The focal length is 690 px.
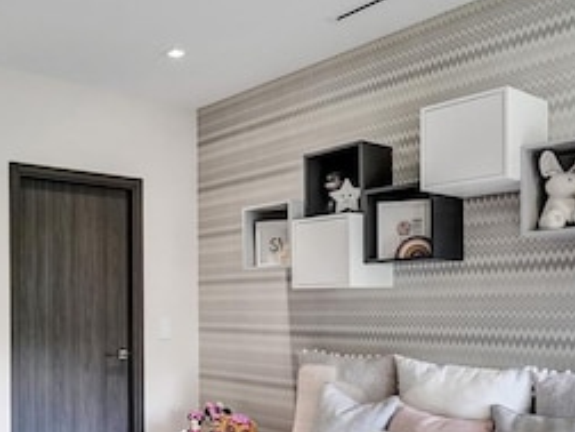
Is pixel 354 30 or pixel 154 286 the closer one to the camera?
pixel 354 30

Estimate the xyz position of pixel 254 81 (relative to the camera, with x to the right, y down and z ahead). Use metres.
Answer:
(-0.22, -0.78, 4.19)

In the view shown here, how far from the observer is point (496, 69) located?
330 cm

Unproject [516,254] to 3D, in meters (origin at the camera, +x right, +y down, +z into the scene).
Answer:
(0.91, 0.18, 3.17)

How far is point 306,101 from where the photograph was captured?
13.2ft

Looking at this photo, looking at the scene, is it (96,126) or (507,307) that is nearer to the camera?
(507,307)

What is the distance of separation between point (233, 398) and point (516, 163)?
214 centimetres

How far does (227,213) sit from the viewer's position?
14.4 ft

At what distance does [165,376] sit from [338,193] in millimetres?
1631

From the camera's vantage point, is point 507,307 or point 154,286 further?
point 154,286

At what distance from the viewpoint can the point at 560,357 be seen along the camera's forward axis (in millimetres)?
2990

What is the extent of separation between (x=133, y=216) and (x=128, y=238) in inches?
5.7

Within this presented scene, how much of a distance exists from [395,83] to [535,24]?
652mm

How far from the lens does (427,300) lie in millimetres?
3427

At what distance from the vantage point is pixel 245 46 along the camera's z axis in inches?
144

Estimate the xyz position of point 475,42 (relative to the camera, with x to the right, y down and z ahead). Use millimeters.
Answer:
(768, -736, 3382)

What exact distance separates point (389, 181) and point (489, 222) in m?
0.54

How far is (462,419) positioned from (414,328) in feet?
2.16

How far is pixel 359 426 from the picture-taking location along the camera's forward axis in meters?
2.97

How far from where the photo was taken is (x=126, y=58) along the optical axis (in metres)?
3.63

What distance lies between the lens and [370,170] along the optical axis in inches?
139
